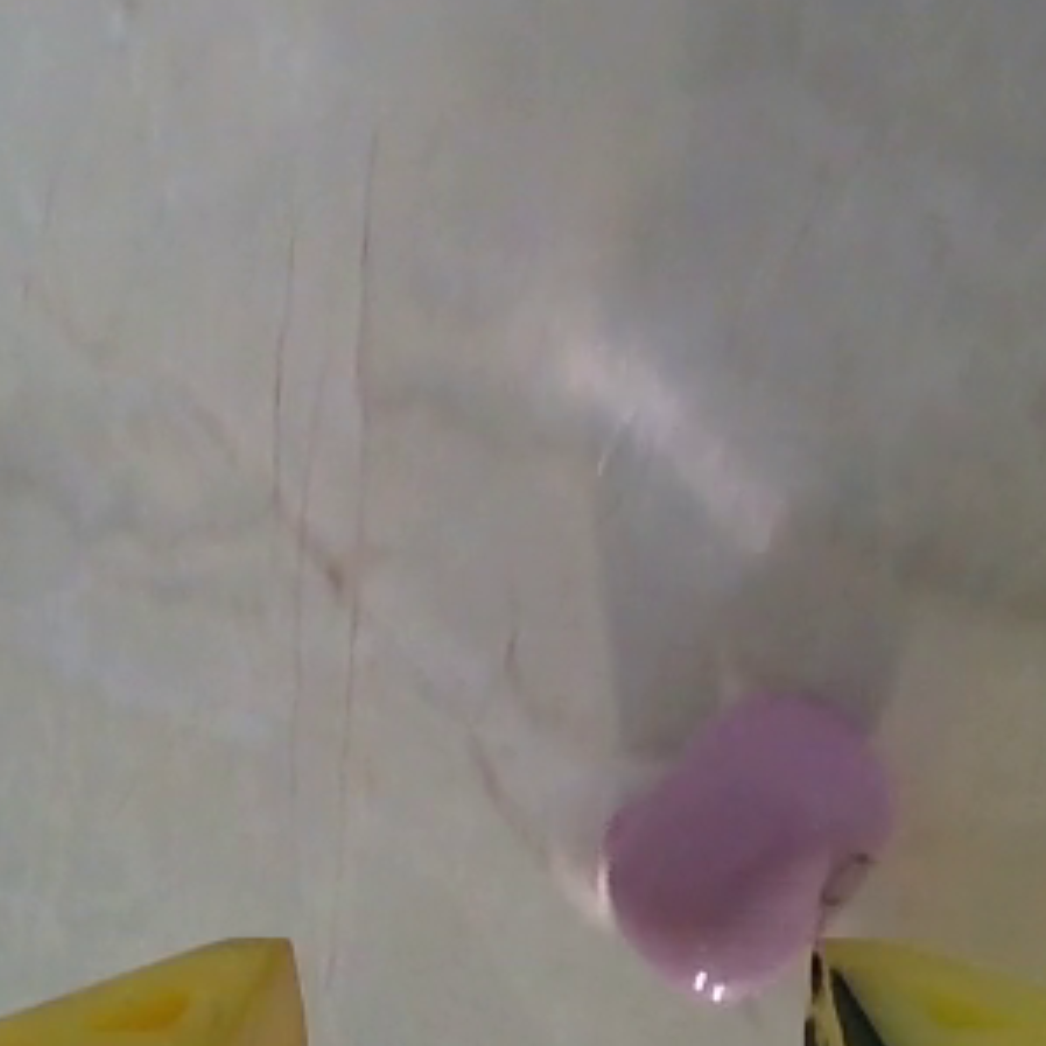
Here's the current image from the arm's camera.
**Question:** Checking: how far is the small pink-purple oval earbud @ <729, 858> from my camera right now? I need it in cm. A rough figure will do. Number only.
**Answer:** 10

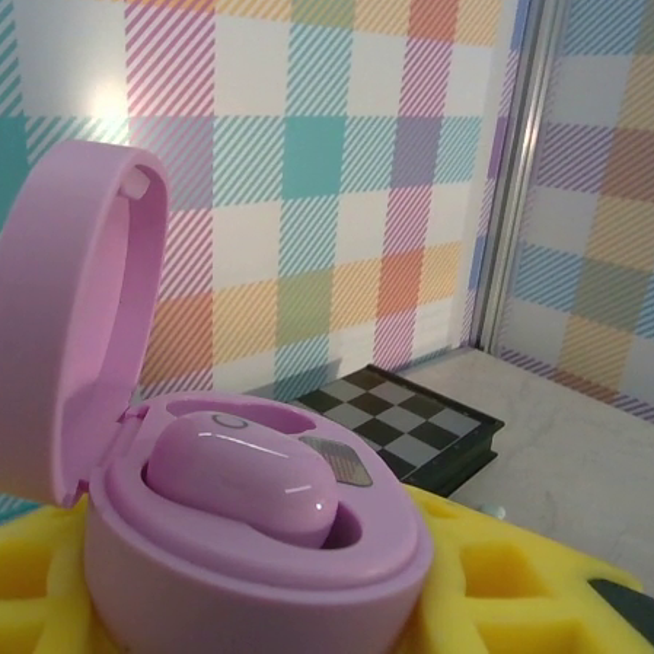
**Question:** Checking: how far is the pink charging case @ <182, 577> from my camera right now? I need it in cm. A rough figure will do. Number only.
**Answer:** 5

